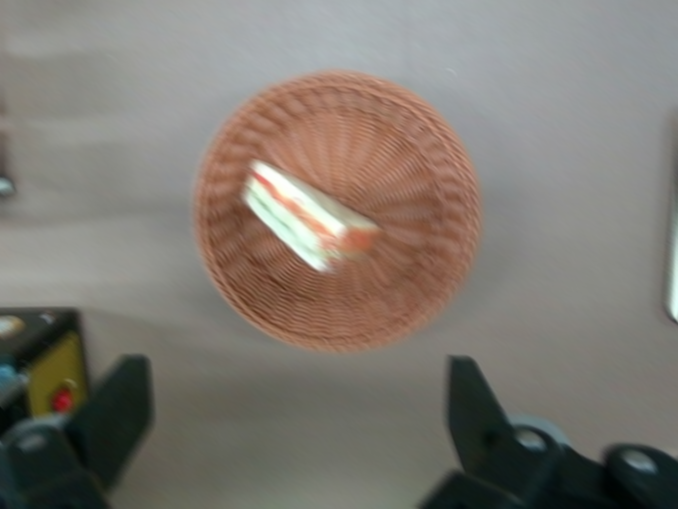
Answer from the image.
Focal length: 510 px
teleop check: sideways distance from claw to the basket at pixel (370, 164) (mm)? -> 46 mm to the right
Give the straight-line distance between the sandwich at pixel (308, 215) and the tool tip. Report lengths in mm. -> Approx. 303 mm
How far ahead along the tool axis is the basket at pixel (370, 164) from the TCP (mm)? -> Approx. 391 mm
